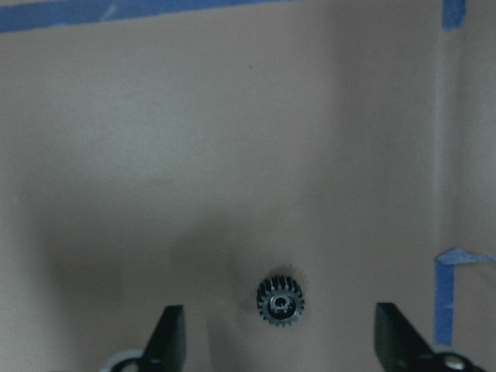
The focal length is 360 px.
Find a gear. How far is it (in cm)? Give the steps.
Position in the image: (280, 296)
Edges: (280, 275), (280, 325)
Size in pixels = 325 - 275 = 50 px
True size ≈ 2.3 cm
Depth = focal length · true size / size in pixels = 360 · 2.3 / 50 = 16.6 cm
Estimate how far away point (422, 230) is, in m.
0.171
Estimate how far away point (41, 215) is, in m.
0.161
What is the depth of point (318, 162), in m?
0.161
